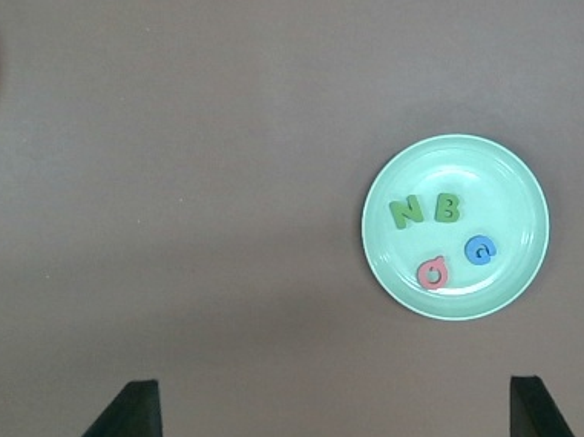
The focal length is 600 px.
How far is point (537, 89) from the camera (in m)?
0.644
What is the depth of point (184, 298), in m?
0.658
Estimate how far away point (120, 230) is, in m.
0.655
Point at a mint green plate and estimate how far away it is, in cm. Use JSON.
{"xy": [454, 223], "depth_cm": 64.7}
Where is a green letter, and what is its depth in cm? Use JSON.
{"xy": [406, 212], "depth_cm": 64.6}
